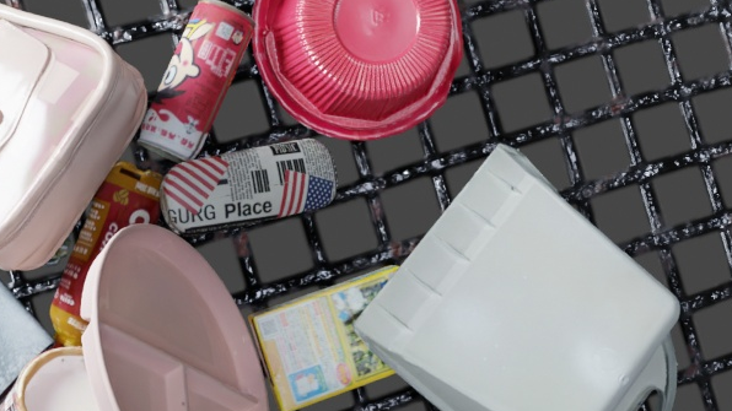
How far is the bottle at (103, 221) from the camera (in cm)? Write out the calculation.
Endpoints: (159, 173), (55, 336)
Actual size ≈ 15.8 cm
Apparent size = √((159 − 55)² + (336 − 173)²) = 193 px
Focal length ≈ 1130 px
Depth = focal length × actual size ÷ apparent size = 1130 × 15.8 ÷ 193 = 92.5 cm
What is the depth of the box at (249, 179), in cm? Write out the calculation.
Endpoints: (161, 203), (336, 170)
Actual size ≈ 14.8 cm
Apparent size = √((336 − 161)² + (203 − 170)²) = 178 px
Depth = focal length × actual size ÷ apparent size = 1130 × 14.8 ÷ 178 = 94.0 cm
